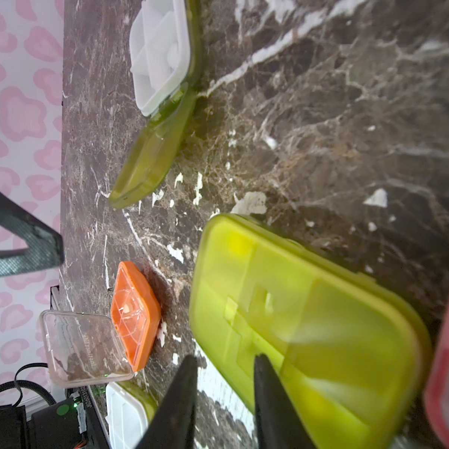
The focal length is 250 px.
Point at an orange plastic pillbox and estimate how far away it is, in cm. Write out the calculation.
Pixel: (135, 311)
Edge pixels: (118, 268), (150, 351)
Size in the image = sqrt((150 - 118)^2 + (351 - 268)^2) = 89 px
Real size ≈ 7.1 cm
Distance from the camera = focal length * real size / size in the image = 250 * 7.1 / 89 = 19.9 cm
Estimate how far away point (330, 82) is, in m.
0.10
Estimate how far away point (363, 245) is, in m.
0.09
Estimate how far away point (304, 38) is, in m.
0.11
